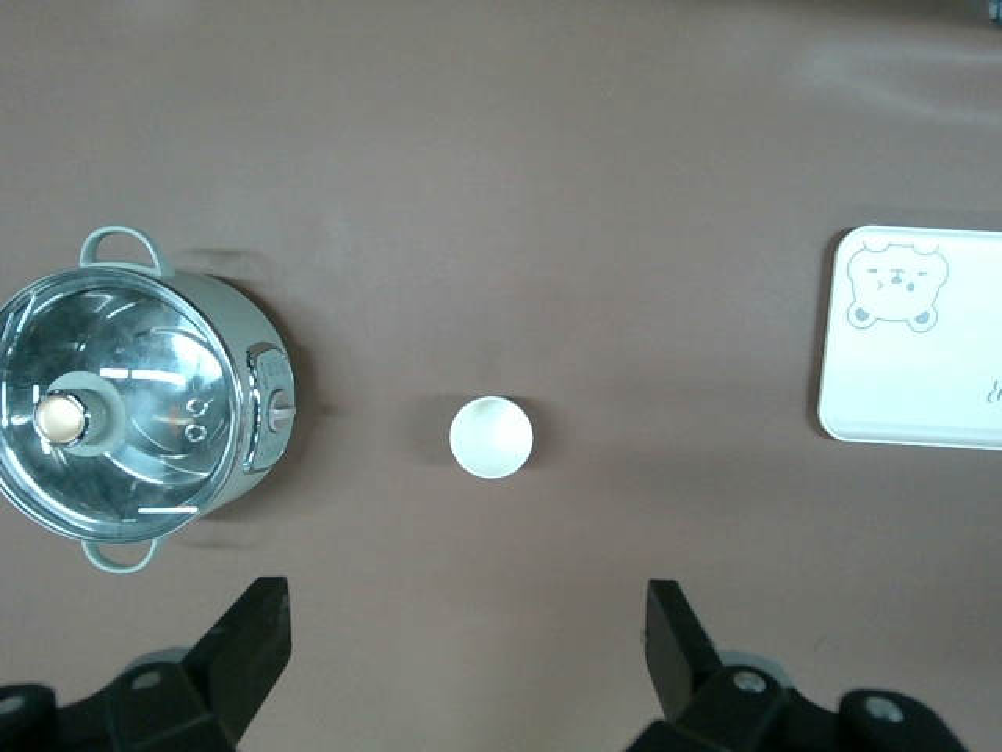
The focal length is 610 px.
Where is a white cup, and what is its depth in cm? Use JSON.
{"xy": [492, 430], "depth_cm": 57.0}
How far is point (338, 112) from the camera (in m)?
0.618
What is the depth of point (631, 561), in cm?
65.8
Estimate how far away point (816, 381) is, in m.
0.634
